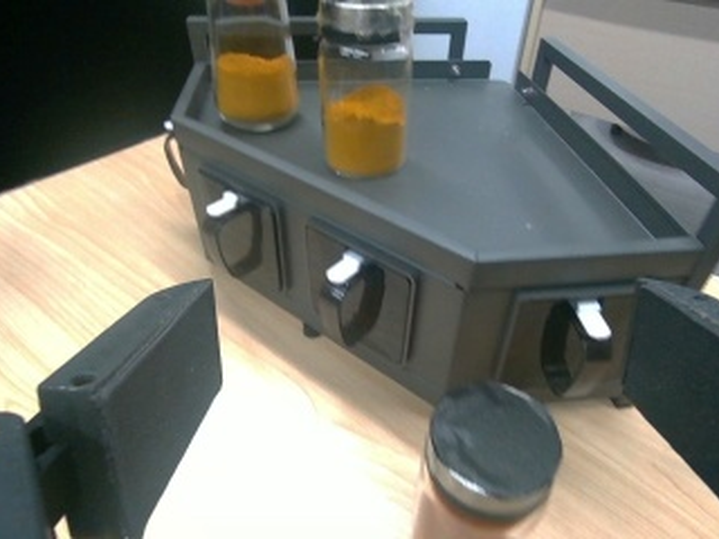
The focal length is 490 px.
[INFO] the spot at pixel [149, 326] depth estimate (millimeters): 78
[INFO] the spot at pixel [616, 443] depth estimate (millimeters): 319
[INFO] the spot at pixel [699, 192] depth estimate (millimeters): 1892
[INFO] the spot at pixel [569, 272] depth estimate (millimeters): 248
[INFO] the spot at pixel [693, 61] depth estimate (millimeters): 1279
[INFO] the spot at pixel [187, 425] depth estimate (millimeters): 86
